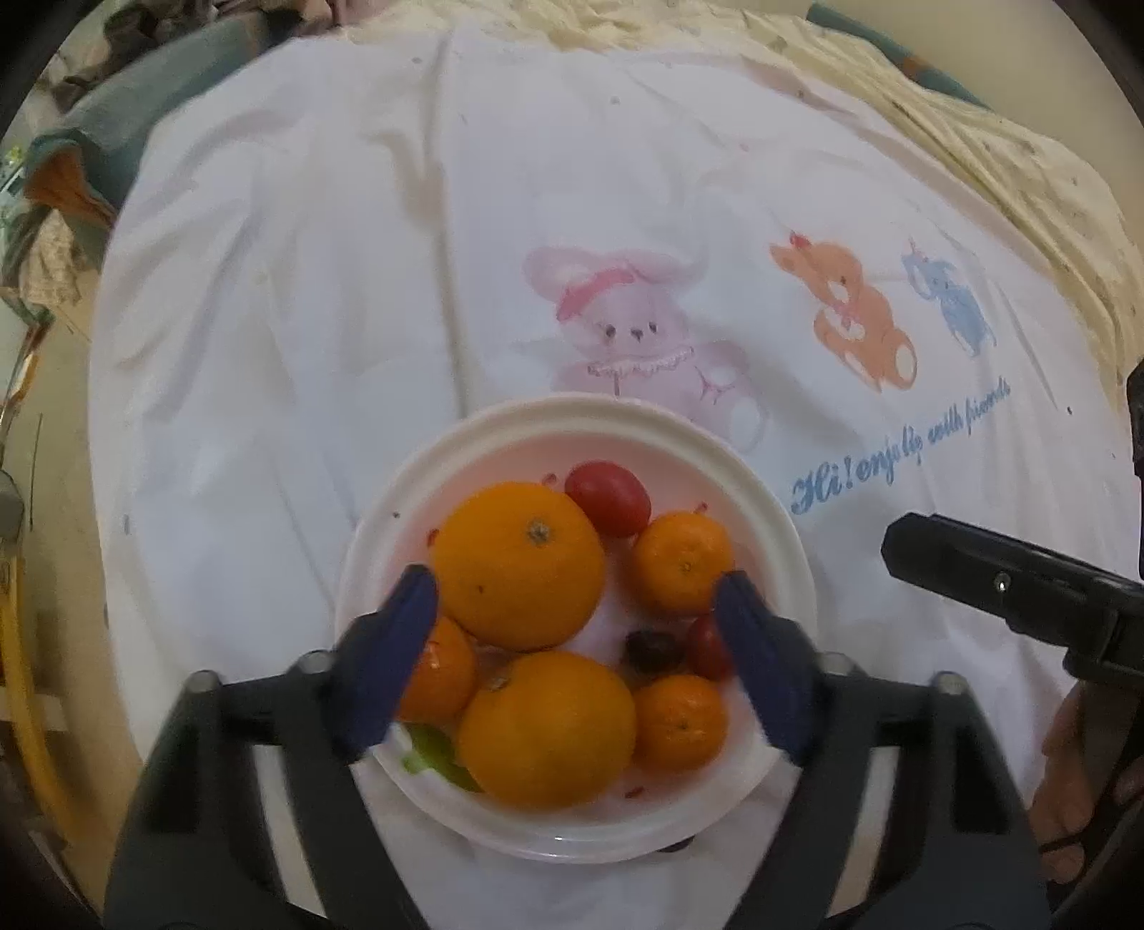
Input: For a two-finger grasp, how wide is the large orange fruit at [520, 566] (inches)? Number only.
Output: 2.4
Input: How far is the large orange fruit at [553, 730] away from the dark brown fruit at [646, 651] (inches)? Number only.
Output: 2.3
